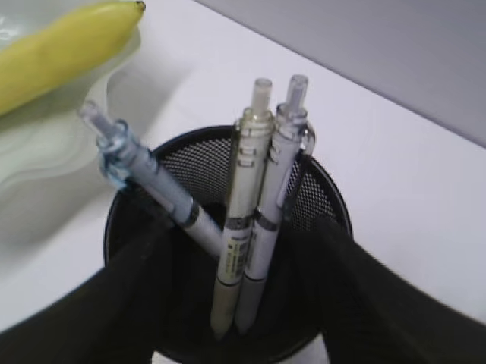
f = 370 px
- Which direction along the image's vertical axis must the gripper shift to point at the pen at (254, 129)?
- up
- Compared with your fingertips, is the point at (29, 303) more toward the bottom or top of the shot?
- bottom
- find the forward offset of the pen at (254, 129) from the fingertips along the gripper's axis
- around 1.4 cm
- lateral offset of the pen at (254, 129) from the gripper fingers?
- 0.5 cm to the right
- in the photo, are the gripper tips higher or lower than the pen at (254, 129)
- lower
